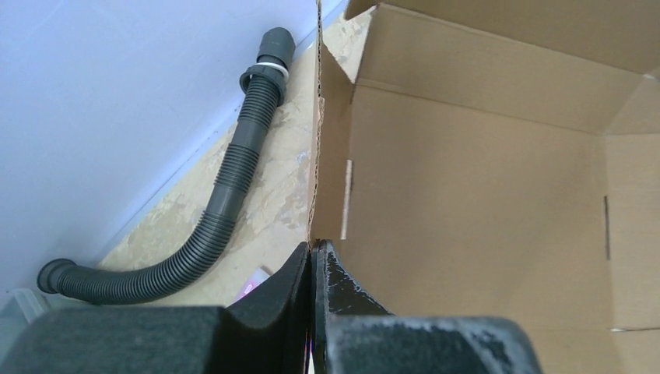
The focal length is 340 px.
Tell me the distance from the viewpoint to the spot at (465, 57). Answer in millimeters.

approx. 248 mm

Checking: how far is the spot at (544, 356) from my camera right now, in millimeters?

approx. 272 mm

Length of the straight line joining the spot at (146, 230) and the spot at (509, 305), in millimeters?

approx. 505 mm

Is the distance from the camera to the spot at (509, 305) smaller than the distance from the camera to the spot at (247, 307)?

no

what is distance of the spot at (65, 224) to the camera
Answer in millimeters.

approx. 497 mm

Kindly provide the distance between the spot at (247, 307) and the spot at (65, 224). Answer in millimeters.

approx. 571 mm

